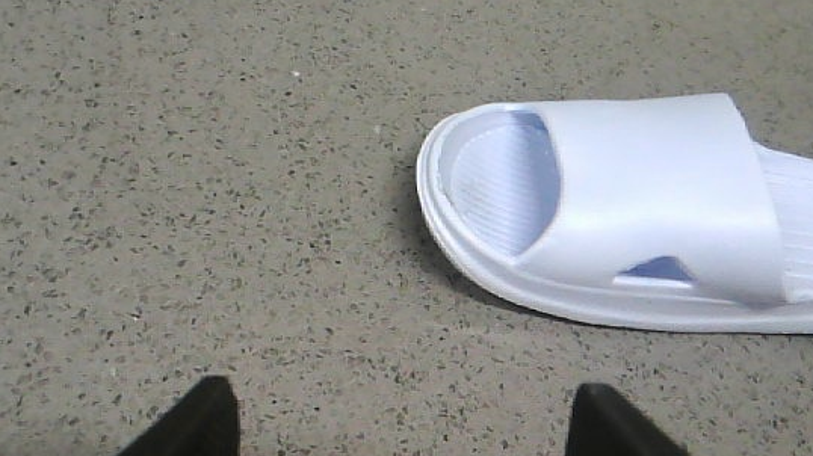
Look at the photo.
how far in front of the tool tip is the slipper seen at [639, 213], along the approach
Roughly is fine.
15 centimetres
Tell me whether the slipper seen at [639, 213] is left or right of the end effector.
Right
